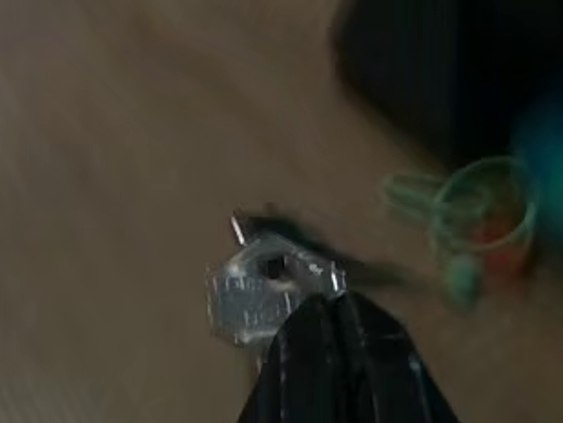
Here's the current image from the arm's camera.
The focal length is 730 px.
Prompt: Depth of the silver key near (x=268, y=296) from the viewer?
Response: approx. 12.6cm

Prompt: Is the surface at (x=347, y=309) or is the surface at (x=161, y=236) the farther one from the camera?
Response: the surface at (x=161, y=236)

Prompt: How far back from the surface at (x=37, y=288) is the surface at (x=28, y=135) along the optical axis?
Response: approx. 4.7cm

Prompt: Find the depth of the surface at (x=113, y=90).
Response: approx. 33.5cm

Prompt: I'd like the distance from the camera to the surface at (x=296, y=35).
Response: approx. 37.2cm

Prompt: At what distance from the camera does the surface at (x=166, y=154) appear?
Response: approx. 31.3cm

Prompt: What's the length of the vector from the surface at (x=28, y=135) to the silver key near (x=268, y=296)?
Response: approx. 21.6cm

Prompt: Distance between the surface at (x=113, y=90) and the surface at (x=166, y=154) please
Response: approx. 4.6cm

